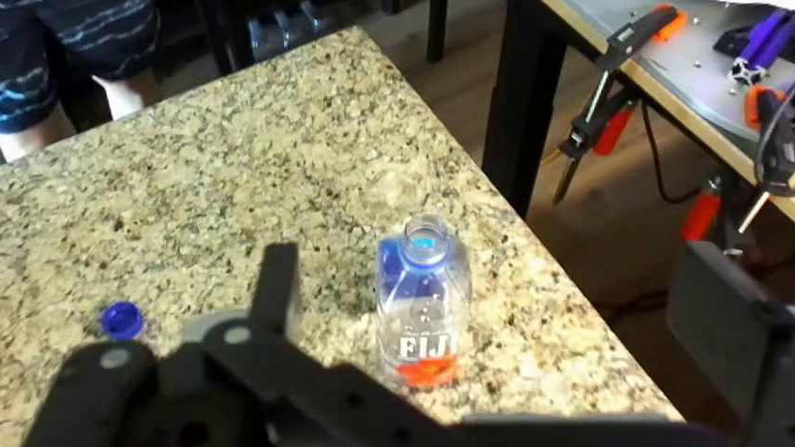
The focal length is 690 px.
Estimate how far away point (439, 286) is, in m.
0.437
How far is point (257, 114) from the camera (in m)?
0.705
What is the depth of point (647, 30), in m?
0.618
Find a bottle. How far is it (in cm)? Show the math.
Position in the image: (421, 285)
Edge pixels: (378, 301), (470, 301)
Size in the image = 470 - 378 = 92 px
True size ≈ 6.1 cm
Depth = focal length · true size / size in the image = 690 · 6.1 / 92 = 45.8 cm
